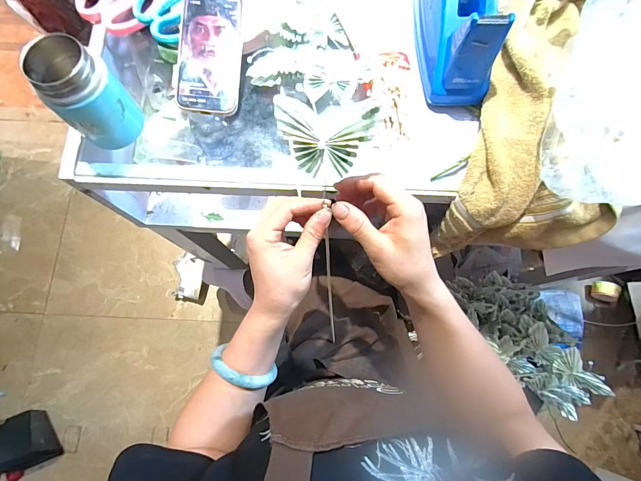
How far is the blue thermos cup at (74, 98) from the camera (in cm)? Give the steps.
Edge pixels: (26, 45), (137, 138)
Physical span ≈ 15.7 cm
Apparent span = √((137 - 26)² + (138 - 45)²) = 145 px
Focal length ≈ 340 px
Depth = focal length · physical span / apparent span = 340 · 15.7 / 145 = 36.8 cm
